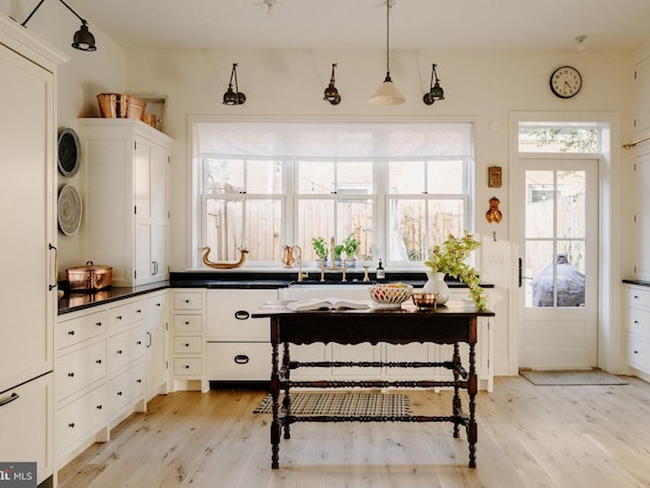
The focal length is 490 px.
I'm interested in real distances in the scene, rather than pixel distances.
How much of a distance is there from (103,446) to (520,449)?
2683 mm

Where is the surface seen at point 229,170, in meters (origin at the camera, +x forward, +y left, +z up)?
(5.03, 0.98, 0.75)

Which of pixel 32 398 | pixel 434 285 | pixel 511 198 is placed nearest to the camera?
pixel 32 398

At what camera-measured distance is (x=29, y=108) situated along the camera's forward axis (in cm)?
222

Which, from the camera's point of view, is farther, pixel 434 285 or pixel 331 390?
pixel 331 390

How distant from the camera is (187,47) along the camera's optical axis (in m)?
4.78

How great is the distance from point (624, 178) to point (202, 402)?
14.7 feet

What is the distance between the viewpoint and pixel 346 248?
490cm

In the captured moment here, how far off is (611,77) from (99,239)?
5.01 metres

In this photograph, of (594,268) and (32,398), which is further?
(594,268)

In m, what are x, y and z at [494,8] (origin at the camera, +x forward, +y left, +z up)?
(3.97, -1.36, 1.90)

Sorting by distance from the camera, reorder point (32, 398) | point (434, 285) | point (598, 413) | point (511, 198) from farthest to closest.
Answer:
point (511, 198) > point (598, 413) > point (434, 285) > point (32, 398)

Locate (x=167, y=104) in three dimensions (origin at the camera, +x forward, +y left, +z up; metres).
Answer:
(4.84, 1.56, 1.37)

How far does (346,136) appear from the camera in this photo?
4.86 m

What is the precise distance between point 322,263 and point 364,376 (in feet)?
3.80

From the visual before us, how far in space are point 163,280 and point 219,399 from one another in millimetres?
1302

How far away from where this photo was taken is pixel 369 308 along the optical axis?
2.93m

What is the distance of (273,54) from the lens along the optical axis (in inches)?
191

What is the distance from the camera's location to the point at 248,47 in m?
4.77

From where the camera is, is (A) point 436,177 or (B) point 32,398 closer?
(B) point 32,398

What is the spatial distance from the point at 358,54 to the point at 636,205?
308 cm

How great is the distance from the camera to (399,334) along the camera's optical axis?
2.91 metres

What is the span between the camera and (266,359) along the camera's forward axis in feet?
14.2
